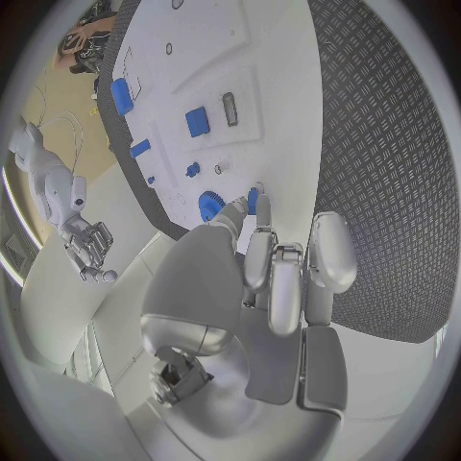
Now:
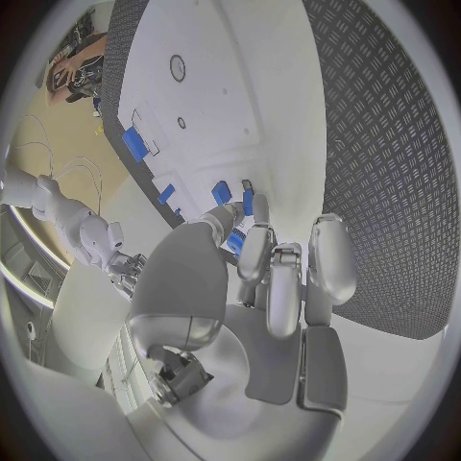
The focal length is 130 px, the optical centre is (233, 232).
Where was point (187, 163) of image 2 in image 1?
[167, 103]
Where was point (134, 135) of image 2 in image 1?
[122, 85]
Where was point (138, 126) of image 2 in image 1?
[128, 69]
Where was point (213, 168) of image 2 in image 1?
[192, 95]
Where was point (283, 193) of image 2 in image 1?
[272, 107]
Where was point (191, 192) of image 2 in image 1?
[167, 148]
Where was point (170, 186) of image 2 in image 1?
[145, 142]
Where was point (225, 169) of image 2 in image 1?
[204, 90]
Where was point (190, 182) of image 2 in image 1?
[167, 133]
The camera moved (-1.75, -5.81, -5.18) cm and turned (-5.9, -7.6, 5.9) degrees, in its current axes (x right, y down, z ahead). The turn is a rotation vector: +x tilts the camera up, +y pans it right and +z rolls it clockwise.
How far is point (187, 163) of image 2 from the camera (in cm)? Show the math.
Match in image 1: (167, 103)
Lens distortion: too large to triangulate
Estimated depth: about 17.4 cm
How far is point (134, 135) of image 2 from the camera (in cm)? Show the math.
Match in image 1: (122, 85)
Lens distortion: too large to triangulate
Estimated depth: about 18.6 cm
